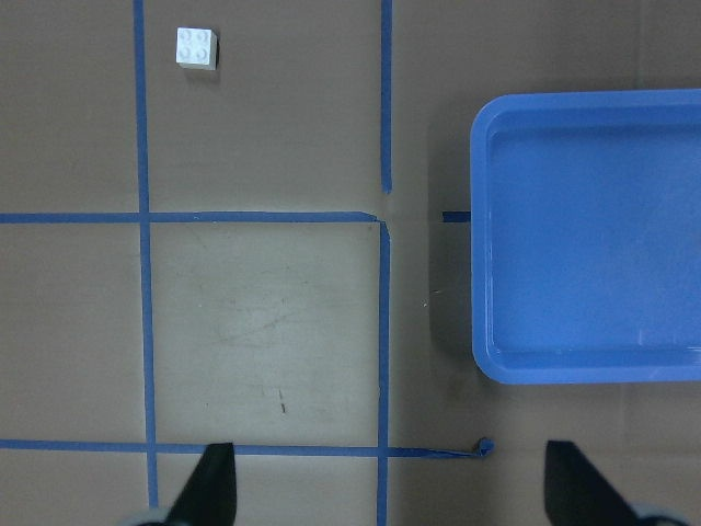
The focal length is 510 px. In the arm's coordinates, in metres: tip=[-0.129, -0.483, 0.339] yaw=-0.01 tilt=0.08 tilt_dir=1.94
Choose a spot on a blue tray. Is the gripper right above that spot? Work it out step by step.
Blue tray: pixel (587, 178)
Where the gripper would land: (379, 308)
Error right in the picture ~ 0.202 m
Error up in the picture ~ 0.122 m
Picture right, in the arm's axes = (cos(yaw), sin(yaw)) = (cos(-0.01), sin(-0.01)) = (1.000, -0.010)
Picture up, in the arm's axes = (-sin(yaw), cos(yaw)) = (0.010, 1.000)
Move = error right * picture right + error up * picture up = 0.202 * (1.000, -0.010) + 0.122 * (0.010, 1.000) = (0.203, 0.120) m
Target = tip + move = (-0.129, -0.483) + (0.203, 0.120) = (0.074, -0.363) m
Length of the move = sqrt(0.203**2 + 0.120**2) = 0.236 m
Lined up (within 0.02 m)? 0.236 >= 0.02, so no
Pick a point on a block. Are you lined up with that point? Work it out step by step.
Block: pixel (195, 49)
Where the gripper would land: (379, 308)
Error right in the picture ~ -0.166 m
Error up in the picture ~ 0.249 m
Picture right, in the arm's axes = (cos(yaw), sin(yaw)) = (cos(-0.01), sin(-0.01)) = (1.000, -0.010)
Picture up, in the arm's axes = (-sin(yaw), cos(yaw)) = (0.010, 1.000)
Move = error right * picture right + error up * picture up = -0.166 * (1.000, -0.010) + 0.249 * (0.010, 1.000) = (-0.164, 0.251) m
Target = tip + move = (-0.129, -0.483) + (-0.164, 0.251) = (-0.293, -0.232) m
Length of the move = sqrt((-0.164)**2 + 0.251**2) = 0.300 m
Lined up (within 0.02 m)? 0.300 >= 0.02, so no
